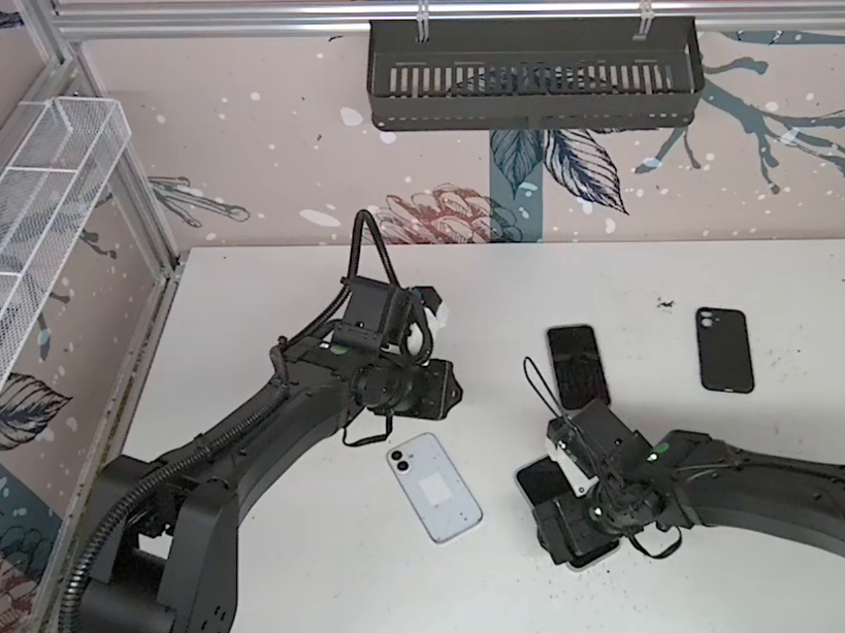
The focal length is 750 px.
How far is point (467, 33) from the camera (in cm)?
94.6
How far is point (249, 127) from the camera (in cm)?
109.1
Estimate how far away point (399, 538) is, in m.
0.939
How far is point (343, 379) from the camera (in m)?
0.645
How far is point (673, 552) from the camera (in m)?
0.758
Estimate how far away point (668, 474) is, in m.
0.655
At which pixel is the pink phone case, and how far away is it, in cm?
(581, 380), 107.8 cm
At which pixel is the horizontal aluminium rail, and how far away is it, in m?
(542, 11), 0.962 m
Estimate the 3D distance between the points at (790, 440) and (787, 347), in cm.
16.7
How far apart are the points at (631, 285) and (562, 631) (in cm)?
55.5
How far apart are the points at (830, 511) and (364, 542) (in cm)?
57.8
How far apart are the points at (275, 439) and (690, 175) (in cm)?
83.9
